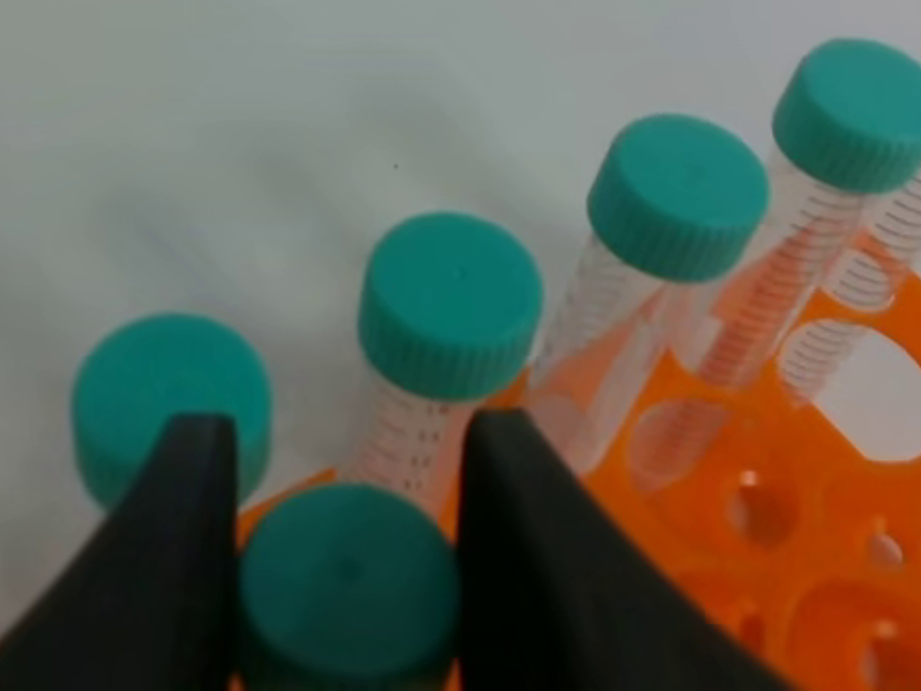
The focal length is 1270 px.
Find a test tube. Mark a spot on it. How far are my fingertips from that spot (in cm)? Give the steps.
Where the fingertips would meet: pixel (349, 506), depth ≈ 12.4 cm
Test tube: pixel (346, 589), depth ≈ 11.2 cm
Forward = object depth − fingertip depth = 11.2 − 12.4 = -1.2 cm
Right of the fingertips ≈ -0.1 cm
Down from the fingertips ≈ 0.4 cm
Distance = √(forward² + right² + down²) = √((-1.2)² + (-0.1)² + 0.4²) = 1.3 cm
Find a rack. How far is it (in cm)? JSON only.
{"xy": [806, 524], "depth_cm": 23.3}
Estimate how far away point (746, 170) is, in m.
0.171
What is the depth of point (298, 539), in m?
0.116
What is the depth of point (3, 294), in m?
0.281
